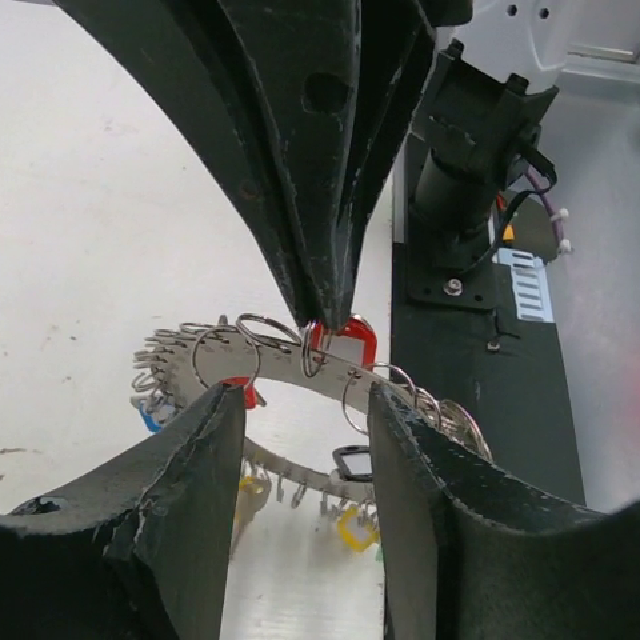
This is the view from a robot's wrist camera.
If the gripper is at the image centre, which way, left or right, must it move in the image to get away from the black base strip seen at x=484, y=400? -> left
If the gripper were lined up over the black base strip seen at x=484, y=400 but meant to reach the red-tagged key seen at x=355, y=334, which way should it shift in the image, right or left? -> left
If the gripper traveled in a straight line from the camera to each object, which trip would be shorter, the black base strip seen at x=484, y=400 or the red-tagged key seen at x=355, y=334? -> the red-tagged key
